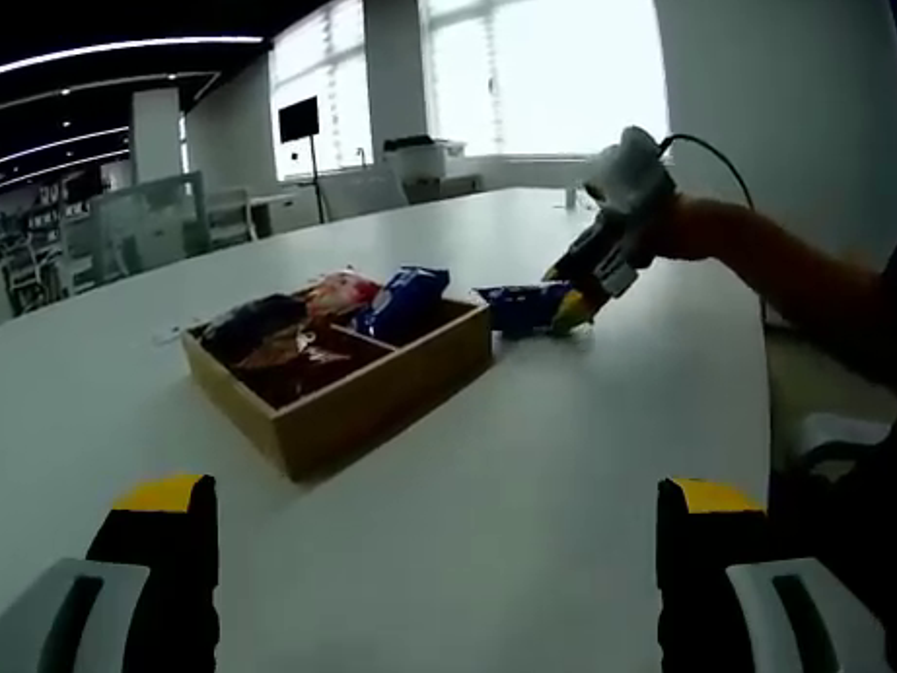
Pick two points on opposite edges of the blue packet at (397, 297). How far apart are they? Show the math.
Physical span: about 4.2 cm
Endpoints: (385, 286), (421, 319)
Span in pixels = sqrt((421 - 385)^2 + (319 - 286)^2) = 49 px
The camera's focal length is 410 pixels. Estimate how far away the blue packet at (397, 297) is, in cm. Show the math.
Depth = focal length * physical span / span in pixels = 410 * 4.2 / 49 = 35.1 cm
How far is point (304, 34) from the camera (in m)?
3.521
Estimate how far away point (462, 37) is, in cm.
250.5
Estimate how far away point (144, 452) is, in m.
0.230
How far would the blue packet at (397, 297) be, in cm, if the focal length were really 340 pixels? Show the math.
Depth = focal length * physical span / span in pixels = 340 * 4.2 / 49 = 29.1 cm
